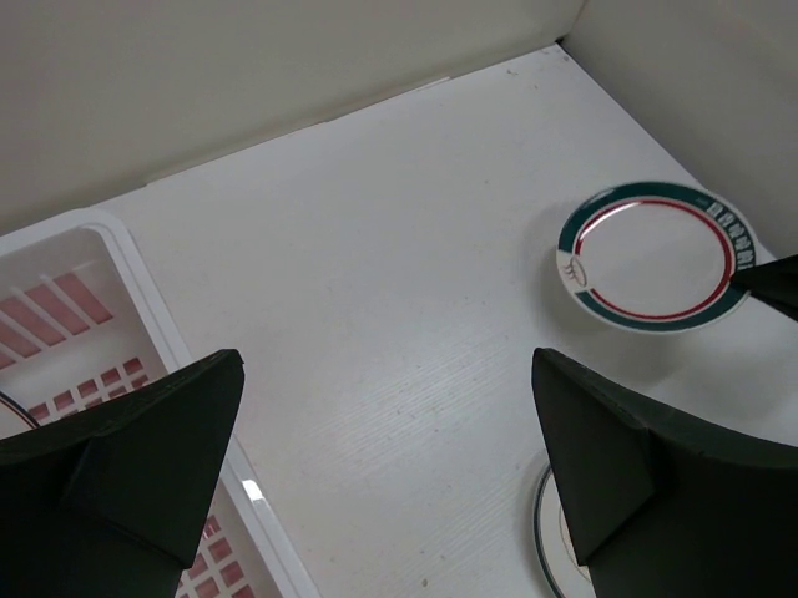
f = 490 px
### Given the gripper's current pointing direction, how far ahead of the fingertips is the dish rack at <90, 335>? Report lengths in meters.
0.166 meters more.

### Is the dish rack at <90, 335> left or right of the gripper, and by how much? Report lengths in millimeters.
Just about 267 millimeters left.

